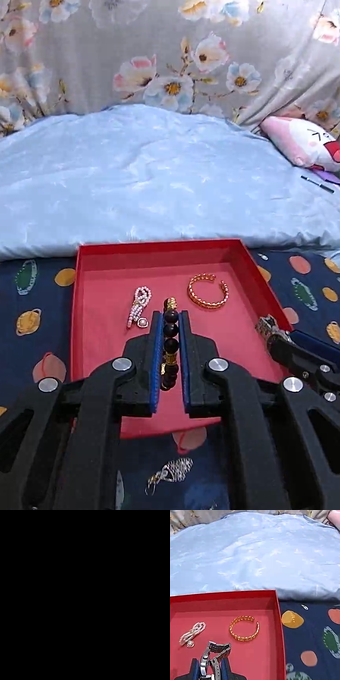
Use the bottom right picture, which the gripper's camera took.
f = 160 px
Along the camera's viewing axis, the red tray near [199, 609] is 33cm out.
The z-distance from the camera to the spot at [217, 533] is 81cm.
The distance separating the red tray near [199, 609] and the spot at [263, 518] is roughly 82cm.
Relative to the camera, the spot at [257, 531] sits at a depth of 76cm.
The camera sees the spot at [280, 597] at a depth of 35cm.
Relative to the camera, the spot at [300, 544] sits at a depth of 60cm.
